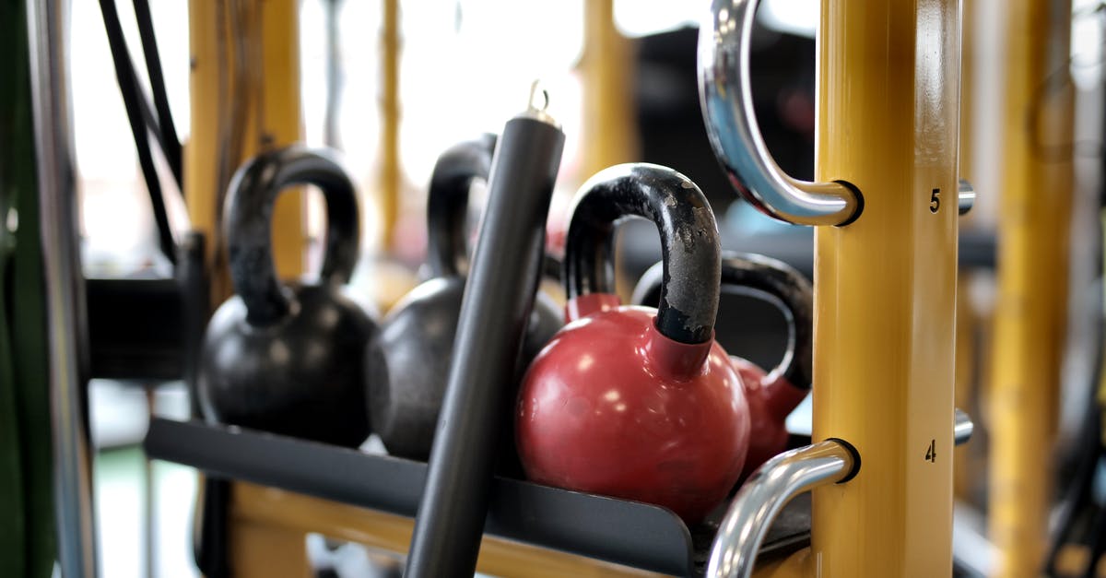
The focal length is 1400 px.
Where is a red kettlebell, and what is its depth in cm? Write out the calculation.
Position in the image: (638, 359)
Opposite edges: (635, 500), (641, 164)
Apparent span = √((641 − 635)² + (500 − 164)²) = 336 px
Actual span ≈ 24.6 cm
Depth = focal length × actual span / apparent span = 1400 × 24.6 / 336 = 102.5 cm
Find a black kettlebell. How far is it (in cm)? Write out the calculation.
Position in the image: (435, 314)
Opposite edges: (399, 454), (486, 135)
Apparent span = √((486 − 399)² + (454 − 135)²) = 331 px
Actual span ≈ 28.3 cm
Depth = focal length × actual span / apparent span = 1400 × 28.3 / 331 = 119.7 cm
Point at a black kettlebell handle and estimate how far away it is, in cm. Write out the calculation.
Position in the image: (774, 291)
Opposite edges: (659, 263), (812, 331)
Apparent span = √((812 − 659)² + (331 − 263)²) = 167 px
Actual span ≈ 14.4 cm
Depth = focal length × actual span / apparent span = 1400 × 14.4 / 167 = 120.7 cm
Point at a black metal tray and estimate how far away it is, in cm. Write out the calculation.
Position in the image: (504, 513)
Opposite edges: (145, 441), (797, 546)
Apparent span = √((797 − 145)² + (546 − 441)²) = 660 px
Actual span ≈ 50.9 cm
Depth = focal length × actual span / apparent span = 1400 × 50.9 / 660 = 108.0 cm
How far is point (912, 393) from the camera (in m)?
0.98
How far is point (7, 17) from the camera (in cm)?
131.6
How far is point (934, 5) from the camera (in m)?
0.98
